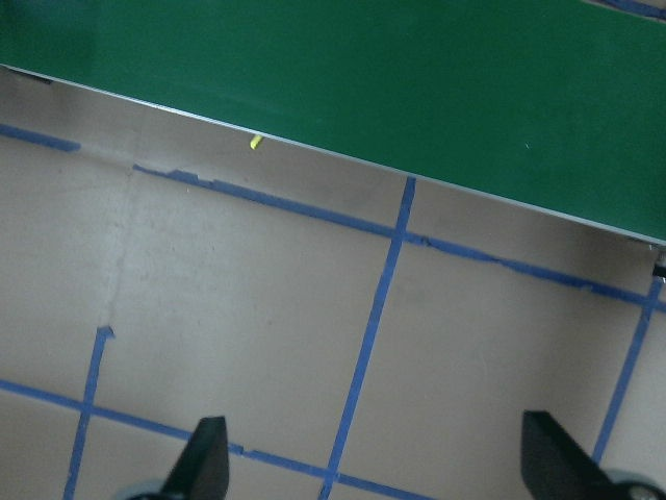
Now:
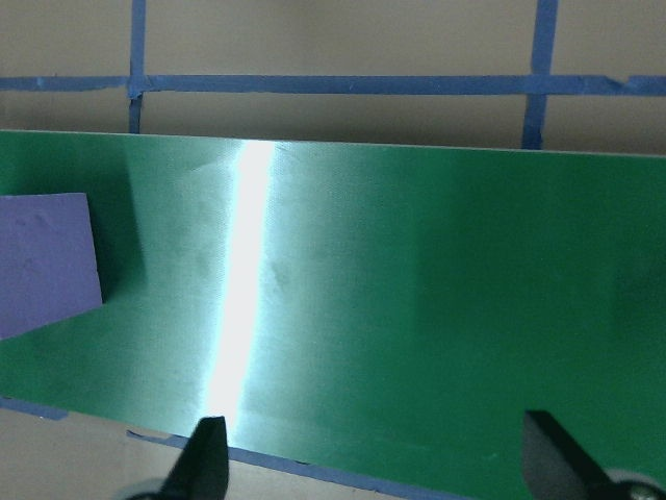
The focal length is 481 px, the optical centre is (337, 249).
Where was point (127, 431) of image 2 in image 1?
[132, 168]
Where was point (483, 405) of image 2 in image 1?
[417, 121]
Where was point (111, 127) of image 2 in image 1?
out of view
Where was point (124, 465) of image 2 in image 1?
[123, 196]
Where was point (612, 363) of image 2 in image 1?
[487, 103]
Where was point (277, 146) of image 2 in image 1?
out of view
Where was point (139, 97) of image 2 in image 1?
out of view
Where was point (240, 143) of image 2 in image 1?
out of view
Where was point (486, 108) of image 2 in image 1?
out of view
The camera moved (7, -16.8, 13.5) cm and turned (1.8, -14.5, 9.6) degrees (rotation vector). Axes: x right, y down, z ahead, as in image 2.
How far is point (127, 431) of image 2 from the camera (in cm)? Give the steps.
In image 1: (132, 168)
Lens distortion: small
Corrected for the turn = (132, 168) rotated by (-1.8, 14.5, -9.6) degrees = (256, 212)
Shift in y = 212 - 431 = -219 px
Pixels from centre = 212 - 249 = -37 px
Depth = (focal length * move down - pixels from centre * move ahead) / shift = (481 * (-16.8) - (-37) * 13.5) / (-219) = (-8080.8 - (-499.5)) / (-219) = -7581.3 / (-219) = 34.6 cm
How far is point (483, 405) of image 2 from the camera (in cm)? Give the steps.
In image 1: (417, 121)
Lens distortion: small
Corrected for the turn = (417, 121) rotated by (-1.8, 14.5, -9.6) degrees = (525, 106)
Shift in y = 106 - 405 = -299 px
Pixels from centre = 106 - 249 = -143 px
Depth = (focal length * move down - pixels from centre * move ahead) / shift = (481 * (-16.8) - (-143) * 13.5) / (-299) = (-8080.8 - (-1930.5)) / (-299) = -6150.3 / (-299) = 20.6 cm
